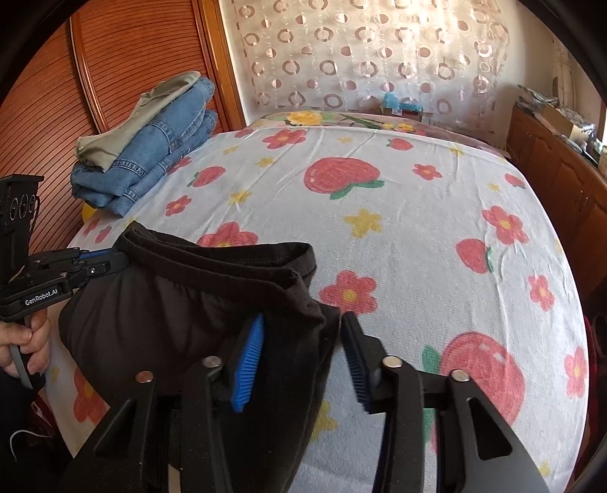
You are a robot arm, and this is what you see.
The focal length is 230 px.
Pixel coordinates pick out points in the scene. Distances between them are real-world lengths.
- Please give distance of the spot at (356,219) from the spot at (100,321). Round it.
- 22cm
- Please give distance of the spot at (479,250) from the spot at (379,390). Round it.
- 16cm
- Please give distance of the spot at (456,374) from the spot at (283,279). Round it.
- 10cm
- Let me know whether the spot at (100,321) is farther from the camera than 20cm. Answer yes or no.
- no
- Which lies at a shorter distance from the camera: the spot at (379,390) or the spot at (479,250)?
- the spot at (379,390)
